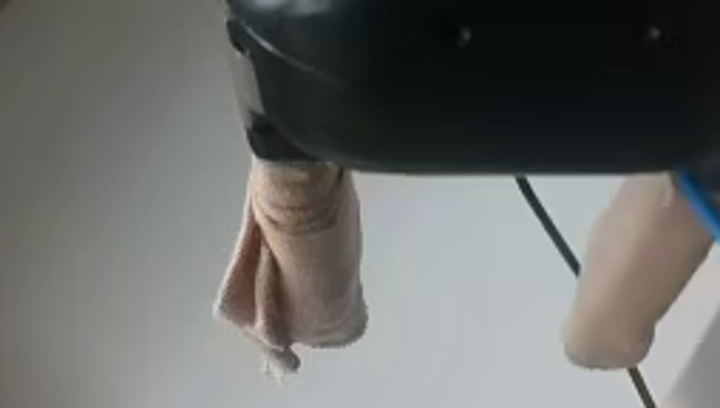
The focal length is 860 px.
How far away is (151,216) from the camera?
1542mm

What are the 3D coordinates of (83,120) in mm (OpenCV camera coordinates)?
(-548, -165, 1784)

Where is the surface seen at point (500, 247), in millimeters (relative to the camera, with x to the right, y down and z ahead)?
(192, 60, 1168)

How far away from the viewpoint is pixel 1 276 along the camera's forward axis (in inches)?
64.26

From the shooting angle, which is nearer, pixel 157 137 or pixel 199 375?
pixel 199 375

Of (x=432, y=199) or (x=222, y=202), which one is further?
(x=222, y=202)

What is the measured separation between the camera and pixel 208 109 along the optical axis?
162.5 cm

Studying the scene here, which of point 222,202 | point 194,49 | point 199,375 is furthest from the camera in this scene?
point 194,49

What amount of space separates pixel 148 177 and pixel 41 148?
0.328 m

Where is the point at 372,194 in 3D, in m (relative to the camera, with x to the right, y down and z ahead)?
(0.020, -0.015, 1.330)

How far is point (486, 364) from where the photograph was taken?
1099 millimetres

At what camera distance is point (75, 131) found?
1778 mm

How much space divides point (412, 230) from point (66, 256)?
2.241ft

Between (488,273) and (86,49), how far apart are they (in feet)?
3.762

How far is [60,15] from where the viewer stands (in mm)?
2039

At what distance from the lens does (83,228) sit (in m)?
1.604

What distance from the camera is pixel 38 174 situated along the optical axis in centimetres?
175.2

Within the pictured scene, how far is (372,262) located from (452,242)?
0.128 m

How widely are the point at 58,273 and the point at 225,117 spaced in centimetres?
40.3

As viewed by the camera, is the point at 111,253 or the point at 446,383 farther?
the point at 111,253

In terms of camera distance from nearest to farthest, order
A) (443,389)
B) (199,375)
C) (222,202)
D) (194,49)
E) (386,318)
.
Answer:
(443,389)
(386,318)
(199,375)
(222,202)
(194,49)

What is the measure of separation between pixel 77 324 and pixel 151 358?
7.25 inches

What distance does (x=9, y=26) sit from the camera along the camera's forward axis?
211.5 centimetres
